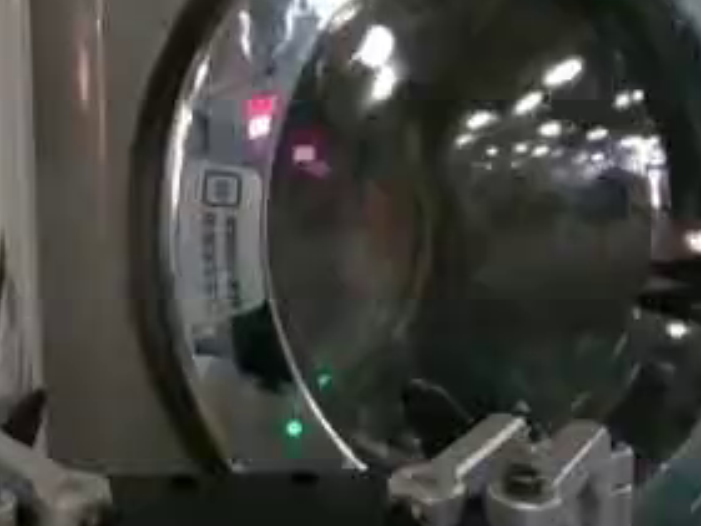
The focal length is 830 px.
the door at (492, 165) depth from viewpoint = 683mm
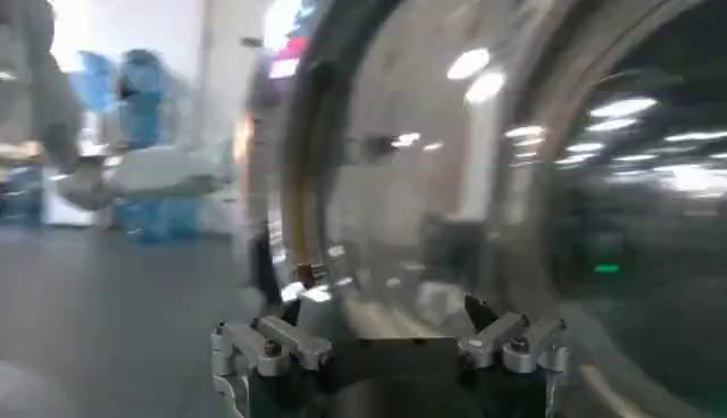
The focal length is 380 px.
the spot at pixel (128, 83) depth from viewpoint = 1196mm
